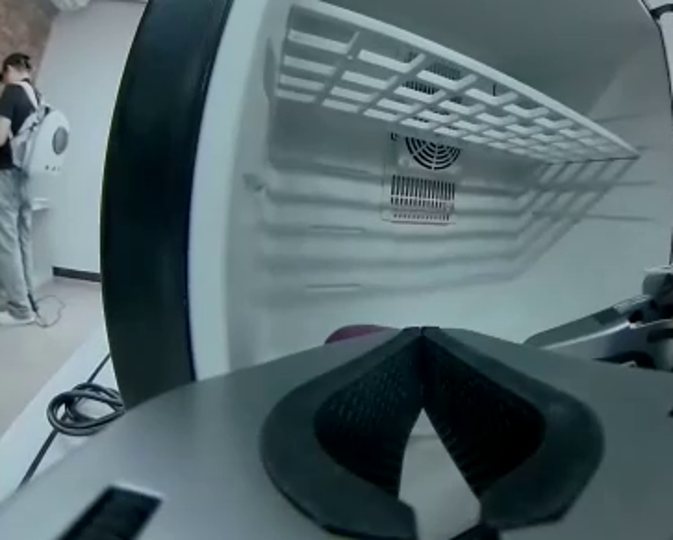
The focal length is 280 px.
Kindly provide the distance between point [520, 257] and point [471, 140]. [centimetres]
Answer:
Just about 21.0 cm.
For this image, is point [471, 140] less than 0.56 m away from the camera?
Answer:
Yes
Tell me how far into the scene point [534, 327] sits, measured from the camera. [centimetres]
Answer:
34.2 cm.
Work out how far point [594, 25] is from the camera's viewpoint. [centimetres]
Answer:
13.6 cm from the camera.
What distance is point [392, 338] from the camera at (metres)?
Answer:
The depth is 0.108 m.
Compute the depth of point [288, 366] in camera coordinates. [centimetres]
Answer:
Maybe 9.4 cm.
